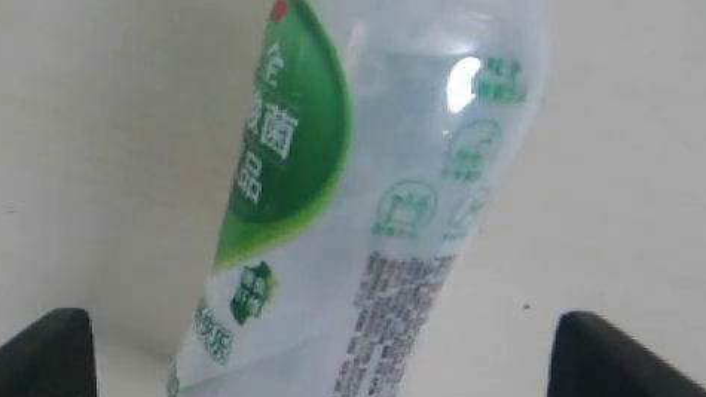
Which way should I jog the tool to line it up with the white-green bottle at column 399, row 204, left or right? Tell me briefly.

From what I can see, right.

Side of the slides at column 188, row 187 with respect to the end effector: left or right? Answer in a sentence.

I don't see any slides in this image.

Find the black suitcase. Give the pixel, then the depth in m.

There isn't a black suitcase in this view.

